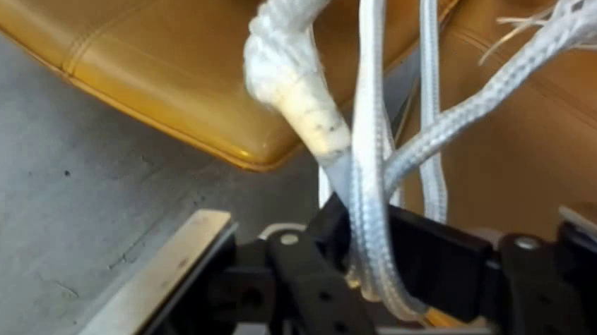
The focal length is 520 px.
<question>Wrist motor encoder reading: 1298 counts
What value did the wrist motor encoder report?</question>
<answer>1298 counts</answer>
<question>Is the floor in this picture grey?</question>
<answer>Yes, the floor that shows on the left is grey.</answer>
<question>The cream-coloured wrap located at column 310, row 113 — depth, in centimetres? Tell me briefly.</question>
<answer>The cream-coloured wrap located at column 310, row 113 sits about 15.2 cm away.</answer>
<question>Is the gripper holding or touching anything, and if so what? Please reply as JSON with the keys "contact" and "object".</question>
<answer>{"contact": true, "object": "white braided rope"}</answer>
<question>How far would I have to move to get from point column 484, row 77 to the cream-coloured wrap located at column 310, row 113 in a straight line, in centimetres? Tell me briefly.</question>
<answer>I get 36.7 cm.</answer>
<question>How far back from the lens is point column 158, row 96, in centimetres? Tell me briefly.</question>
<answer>36.6 cm or so.</answer>
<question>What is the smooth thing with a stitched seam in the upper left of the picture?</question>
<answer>It looks like a tan, leather-like cushion or seat.</answer>
